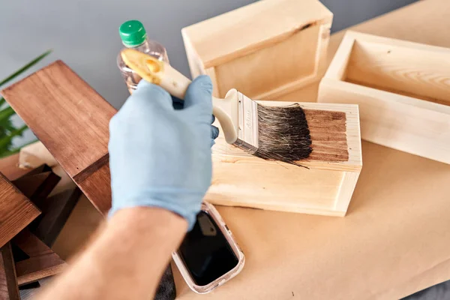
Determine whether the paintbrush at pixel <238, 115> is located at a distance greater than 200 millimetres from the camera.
Yes.
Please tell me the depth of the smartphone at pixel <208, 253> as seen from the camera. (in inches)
23 inches.
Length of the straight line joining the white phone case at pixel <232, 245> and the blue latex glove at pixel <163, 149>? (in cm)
21 centimetres.
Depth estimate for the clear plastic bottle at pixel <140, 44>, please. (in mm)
519 millimetres.
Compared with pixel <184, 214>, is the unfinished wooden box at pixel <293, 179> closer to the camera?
No.
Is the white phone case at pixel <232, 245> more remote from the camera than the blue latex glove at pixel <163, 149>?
Yes.
